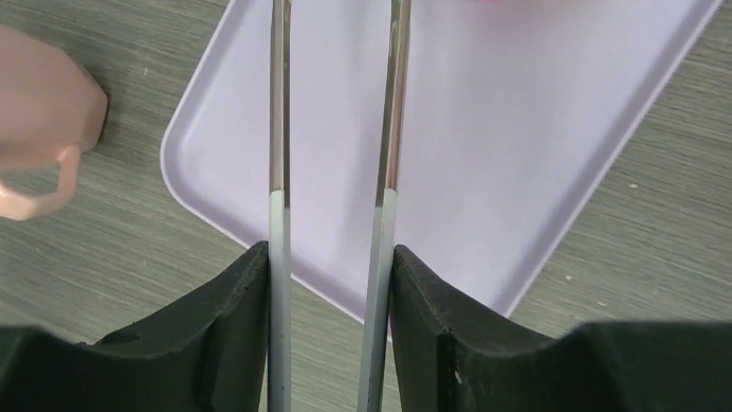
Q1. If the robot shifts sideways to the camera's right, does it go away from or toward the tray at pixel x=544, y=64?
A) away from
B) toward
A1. B) toward

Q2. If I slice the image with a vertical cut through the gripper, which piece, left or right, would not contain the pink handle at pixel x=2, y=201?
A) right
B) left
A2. A) right

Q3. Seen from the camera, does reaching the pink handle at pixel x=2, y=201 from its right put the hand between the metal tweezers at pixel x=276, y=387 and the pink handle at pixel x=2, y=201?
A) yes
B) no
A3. A) yes

